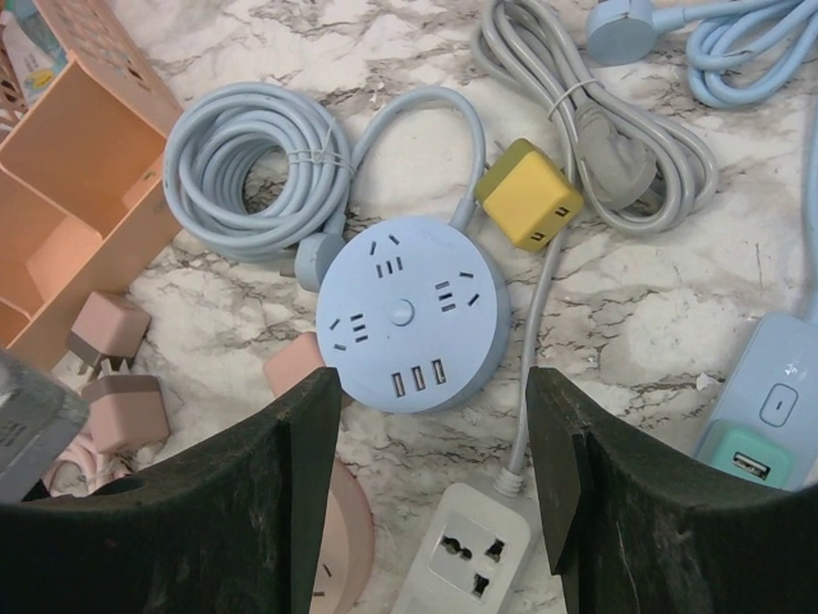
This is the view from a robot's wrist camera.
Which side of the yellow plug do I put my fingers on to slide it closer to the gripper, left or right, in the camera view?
Right
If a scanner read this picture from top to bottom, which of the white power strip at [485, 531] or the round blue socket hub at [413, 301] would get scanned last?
The white power strip
